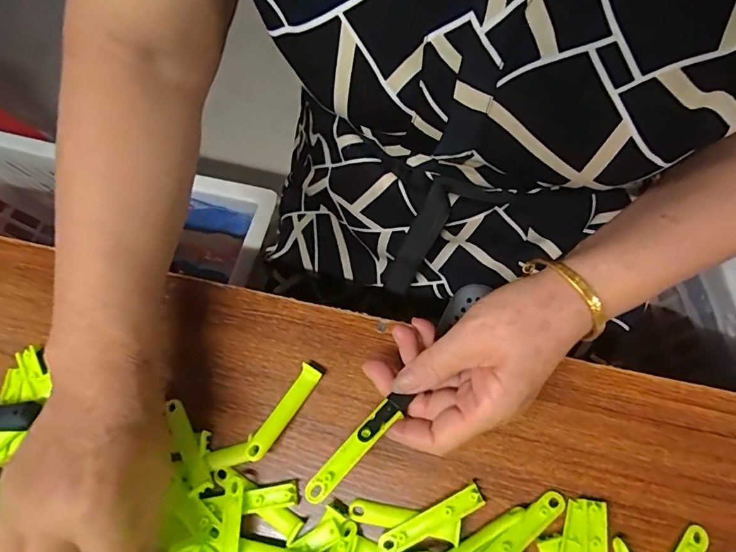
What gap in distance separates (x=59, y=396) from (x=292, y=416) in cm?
14.6

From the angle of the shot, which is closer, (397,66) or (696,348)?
(397,66)

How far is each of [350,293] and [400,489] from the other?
269mm

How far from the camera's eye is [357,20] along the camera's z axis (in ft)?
0.791

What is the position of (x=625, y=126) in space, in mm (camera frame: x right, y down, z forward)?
(129, -74, 234)

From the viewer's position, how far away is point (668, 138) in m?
0.235

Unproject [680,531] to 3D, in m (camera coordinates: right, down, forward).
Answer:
(0.203, 0.166, 0.292)

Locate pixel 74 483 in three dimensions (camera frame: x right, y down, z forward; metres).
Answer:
(-0.157, 0.111, 0.252)

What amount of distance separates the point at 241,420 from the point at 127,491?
0.099 m

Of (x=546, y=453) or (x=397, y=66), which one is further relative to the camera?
(x=546, y=453)

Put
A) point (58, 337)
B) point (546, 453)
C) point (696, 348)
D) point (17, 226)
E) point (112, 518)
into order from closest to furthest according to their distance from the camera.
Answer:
point (112, 518) < point (58, 337) < point (546, 453) < point (696, 348) < point (17, 226)

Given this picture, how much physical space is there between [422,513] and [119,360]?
217 mm

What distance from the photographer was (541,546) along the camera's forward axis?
0.298m

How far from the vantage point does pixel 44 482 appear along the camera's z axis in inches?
10.27

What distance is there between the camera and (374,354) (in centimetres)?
35.5

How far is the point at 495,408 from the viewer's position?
264mm

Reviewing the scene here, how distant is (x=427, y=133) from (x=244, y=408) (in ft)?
0.776

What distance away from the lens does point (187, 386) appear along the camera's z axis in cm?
36.9

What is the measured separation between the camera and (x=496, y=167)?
291 mm

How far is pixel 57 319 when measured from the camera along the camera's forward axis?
0.961 feet

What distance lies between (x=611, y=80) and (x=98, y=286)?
305 millimetres

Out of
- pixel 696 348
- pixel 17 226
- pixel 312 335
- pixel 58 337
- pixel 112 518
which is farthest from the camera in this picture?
pixel 17 226

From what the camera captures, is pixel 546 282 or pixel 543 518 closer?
pixel 546 282
